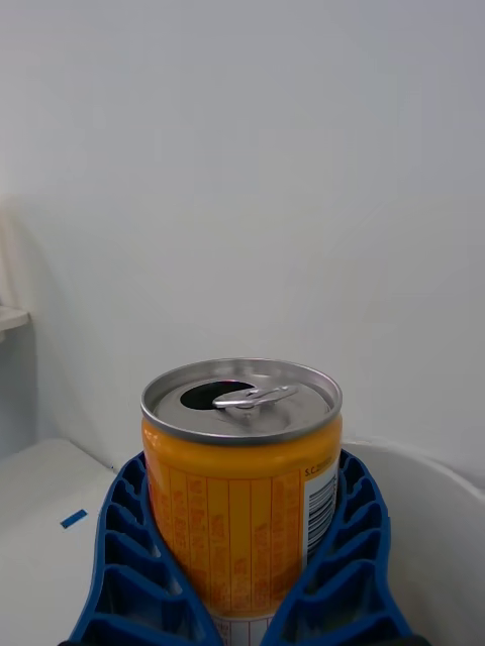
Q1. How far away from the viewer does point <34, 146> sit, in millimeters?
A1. 575 millimeters

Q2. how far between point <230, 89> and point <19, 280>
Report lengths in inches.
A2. 23.7 inches

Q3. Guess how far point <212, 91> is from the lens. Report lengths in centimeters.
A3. 34.4 centimeters

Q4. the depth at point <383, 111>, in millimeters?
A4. 256 millimeters

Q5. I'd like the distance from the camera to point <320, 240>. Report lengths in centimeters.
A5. 30.9 centimeters

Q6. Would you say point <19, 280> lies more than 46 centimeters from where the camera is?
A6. Yep

